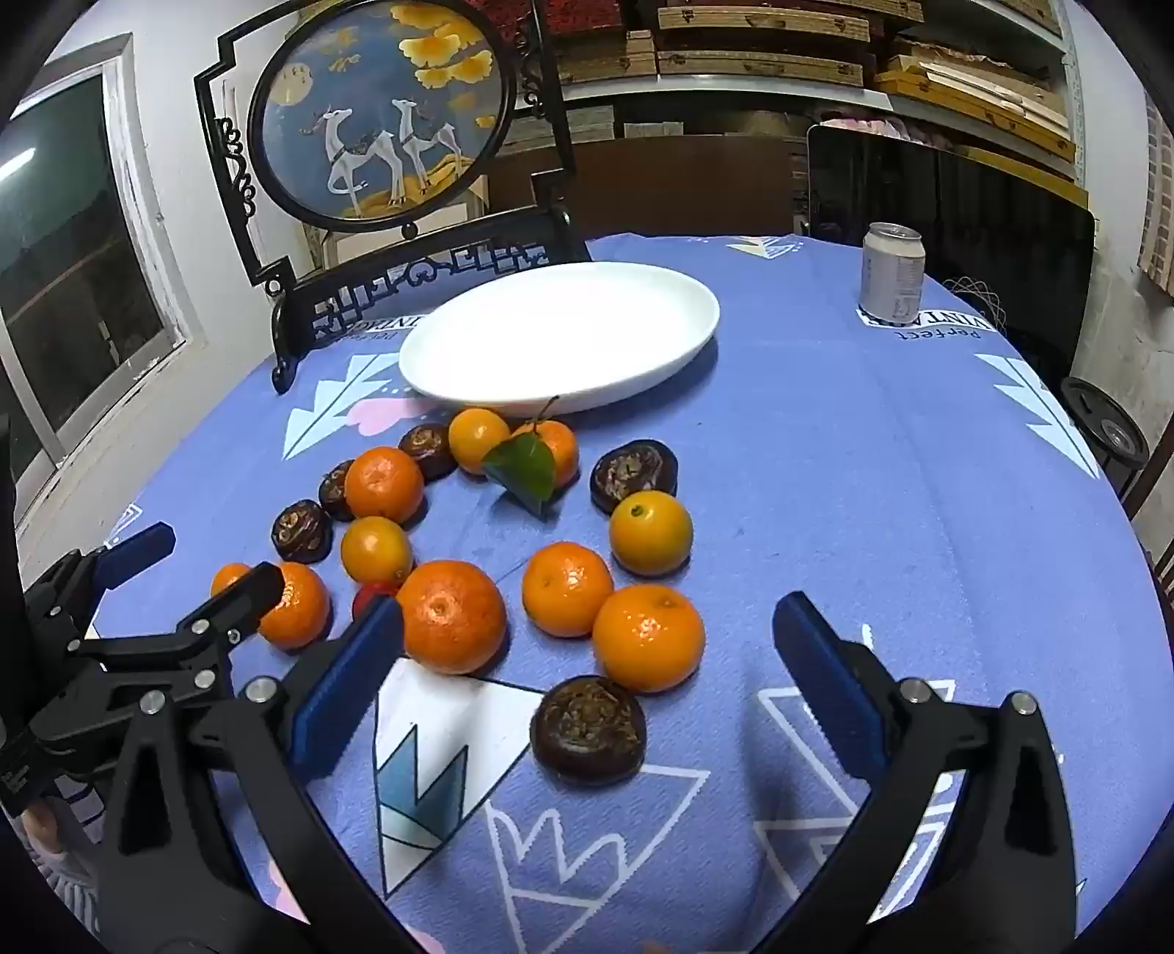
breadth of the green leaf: 3.5 cm
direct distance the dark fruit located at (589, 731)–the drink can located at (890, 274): 41.8 cm
